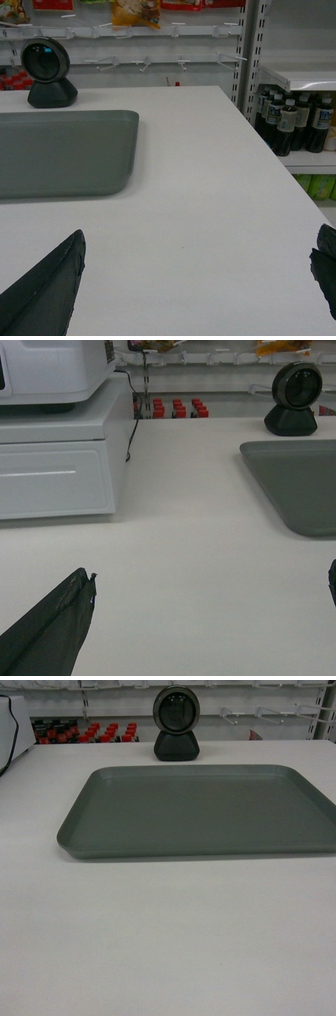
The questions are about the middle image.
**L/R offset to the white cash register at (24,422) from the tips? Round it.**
Left: 15cm

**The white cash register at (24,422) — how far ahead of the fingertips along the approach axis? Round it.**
20cm

